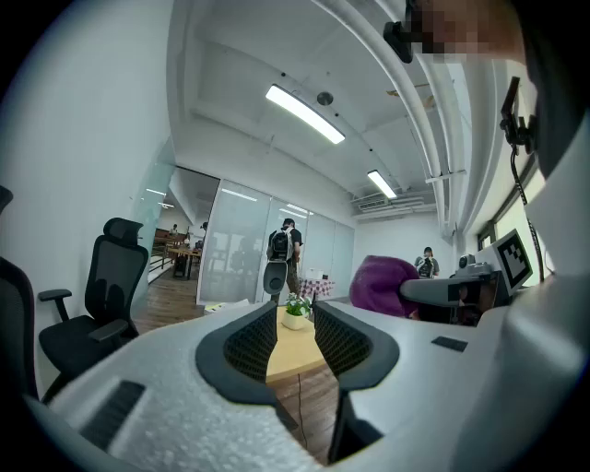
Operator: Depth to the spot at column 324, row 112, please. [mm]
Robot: The depth is 1854 mm.
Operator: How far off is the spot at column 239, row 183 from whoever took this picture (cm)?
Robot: Around 256.7 cm.
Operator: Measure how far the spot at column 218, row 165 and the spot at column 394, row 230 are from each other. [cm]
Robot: roughly 500.9 cm
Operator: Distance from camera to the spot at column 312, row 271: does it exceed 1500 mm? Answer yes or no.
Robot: yes
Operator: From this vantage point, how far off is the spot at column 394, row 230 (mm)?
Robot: Roughly 3900 mm.
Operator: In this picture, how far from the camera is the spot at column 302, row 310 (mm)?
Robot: Looks like 680 mm.
